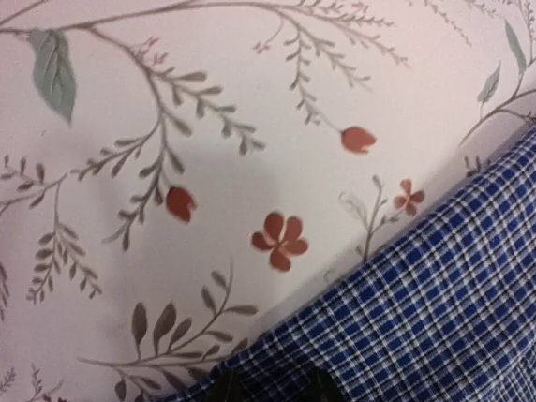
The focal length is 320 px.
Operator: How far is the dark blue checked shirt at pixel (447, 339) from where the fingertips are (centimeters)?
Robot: 5.7 centimeters, roughly.
